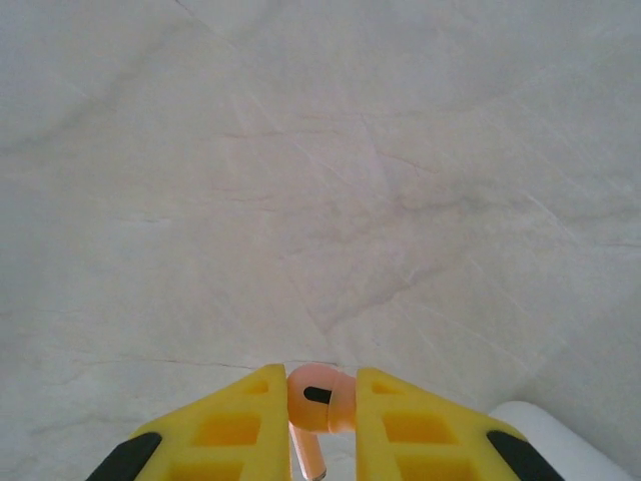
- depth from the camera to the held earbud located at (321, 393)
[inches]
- It's roughly 3.5 in from the lens.
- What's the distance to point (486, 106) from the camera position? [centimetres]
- It's about 15.8 cm away.
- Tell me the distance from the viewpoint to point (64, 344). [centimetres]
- Its depth is about 24.9 cm.
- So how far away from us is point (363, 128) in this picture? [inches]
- It's 6.9 in away.
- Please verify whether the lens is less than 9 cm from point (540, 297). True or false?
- False
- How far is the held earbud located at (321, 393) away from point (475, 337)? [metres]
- Roughly 0.105 m in a straight line.
